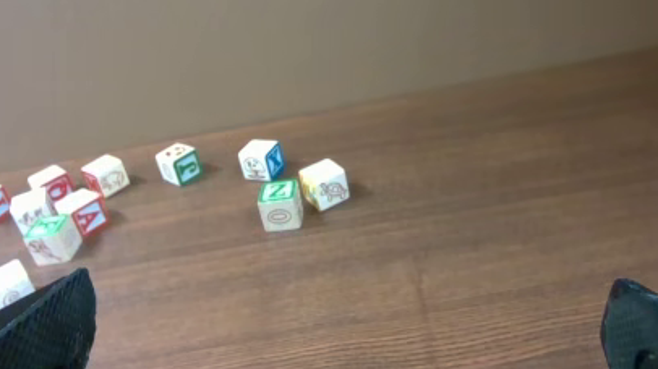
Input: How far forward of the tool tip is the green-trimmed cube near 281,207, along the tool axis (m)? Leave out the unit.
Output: 0.285
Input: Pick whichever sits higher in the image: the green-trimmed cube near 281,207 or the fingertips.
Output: the green-trimmed cube near 281,207
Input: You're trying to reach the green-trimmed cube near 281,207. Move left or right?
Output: left
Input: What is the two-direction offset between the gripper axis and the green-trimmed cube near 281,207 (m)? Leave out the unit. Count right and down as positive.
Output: (-0.058, 0.178)
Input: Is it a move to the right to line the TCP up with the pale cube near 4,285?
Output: no
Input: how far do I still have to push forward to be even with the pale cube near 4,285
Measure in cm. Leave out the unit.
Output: 21.8
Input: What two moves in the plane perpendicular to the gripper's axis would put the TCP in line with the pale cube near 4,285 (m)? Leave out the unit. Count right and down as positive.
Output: (-0.253, 0.201)
